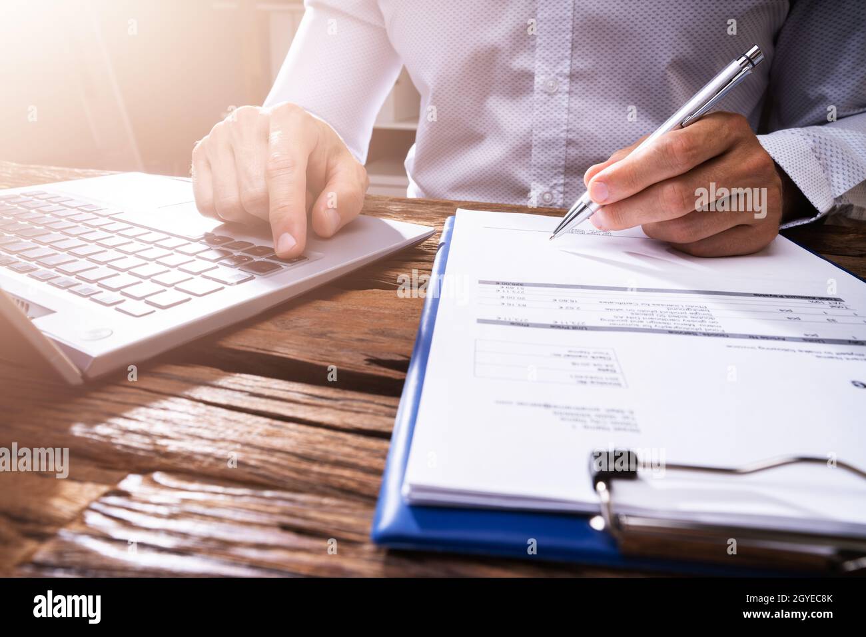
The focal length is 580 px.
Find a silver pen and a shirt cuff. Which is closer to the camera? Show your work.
Silver pen: pixel (675, 123), depth ~ 27.8 cm
Shirt cuff: pixel (800, 170), depth ~ 33.2 cm
Compare the depths: 27.8 < 33.2
Answer: silver pen
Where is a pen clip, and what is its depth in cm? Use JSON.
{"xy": [716, 97], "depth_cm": 26.3}
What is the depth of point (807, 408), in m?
0.168
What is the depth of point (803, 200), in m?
0.348
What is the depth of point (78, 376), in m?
0.179
